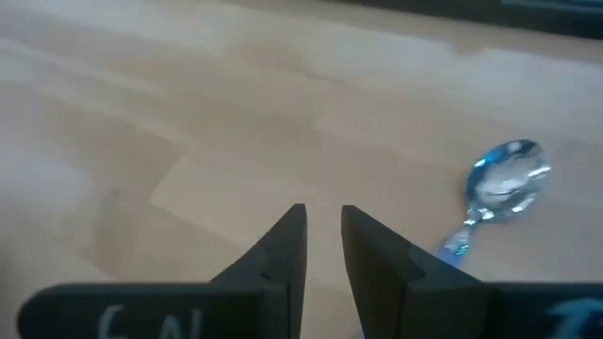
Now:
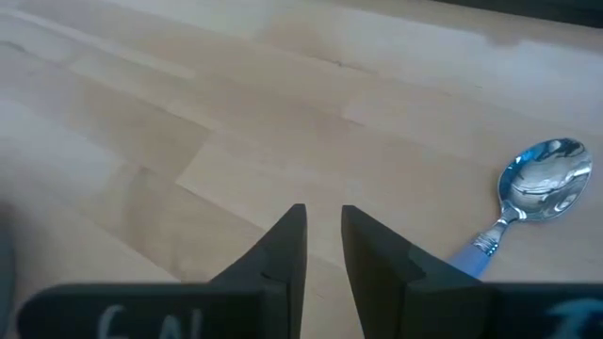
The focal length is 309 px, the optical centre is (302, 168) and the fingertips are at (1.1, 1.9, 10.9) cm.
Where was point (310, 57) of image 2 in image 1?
[281, 71]
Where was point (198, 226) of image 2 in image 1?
[172, 245]
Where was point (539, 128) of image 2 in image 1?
[499, 131]
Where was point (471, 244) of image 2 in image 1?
[441, 247]
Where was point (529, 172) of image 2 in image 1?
[492, 174]
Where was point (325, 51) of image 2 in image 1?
[296, 64]
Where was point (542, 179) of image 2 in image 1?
[503, 180]
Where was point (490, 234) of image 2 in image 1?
[458, 236]
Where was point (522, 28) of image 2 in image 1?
[483, 37]
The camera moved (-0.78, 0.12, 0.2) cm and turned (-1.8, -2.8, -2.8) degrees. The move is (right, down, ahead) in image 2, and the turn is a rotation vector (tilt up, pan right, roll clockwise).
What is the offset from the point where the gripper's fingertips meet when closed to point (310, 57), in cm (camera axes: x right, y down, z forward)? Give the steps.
Same point in image 1: (281, 71)
Lens distortion: small
With the camera's turn undone = (281, 71) rotated by (1.8, 2.8, 2.8) degrees = (301, 60)
Parallax in x = 301 - 310 = -9 px, too small to triangulate
Depth by eye: about 25.4 cm
Right of the camera = (x - centre x) * depth / focal length = (310 - 302) * 25.4 / 309 = 0.7 cm
Down from the camera = (y - centre y) * depth / focal length = (57 - 168) * 25.4 / 309 = -9.1 cm
Offset = (right, down, depth) - fingertips = (0.7, -9.1, 25.4) - (1.1, 1.9, 10.9) = (-0.4, -11.0, 14.5) cm
Would closing now pinch that exact spot? no
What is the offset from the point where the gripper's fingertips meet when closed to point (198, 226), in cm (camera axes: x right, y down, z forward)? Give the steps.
Same point in image 1: (172, 245)
Lens distortion: small
With the camera's turn undone = (172, 245) rotated by (1.8, 2.8, 2.8) degrees = (187, 228)
Parallax in x = 187 - 198 = -11 px
Pixels from centre = 187 - 302 = -115 px
Depth = (focal length * move right - pixels from centre * move ahead) / parallax = (309 * (-0.78) - (-115) * 0.2) / (-11) = (-241.02 - (-23)) / (-11) = -218.02 / (-11) = 19.8 cm
Right of the camera = (x - centre x) * depth / focal length = (198 - 302) * 19.8 / 309 = -6.7 cm
Down from the camera = (y - centre y) * depth / focal length = (226 - 168) * 19.8 / 309 = 3.7 cm
Offset = (right, down, depth) - fingertips = (-6.7, 3.7, 19.8) - (1.1, 1.9, 10.9) = (-7.8, 1.8, 8.9) cm
Would closing now pinch that exact spot? no
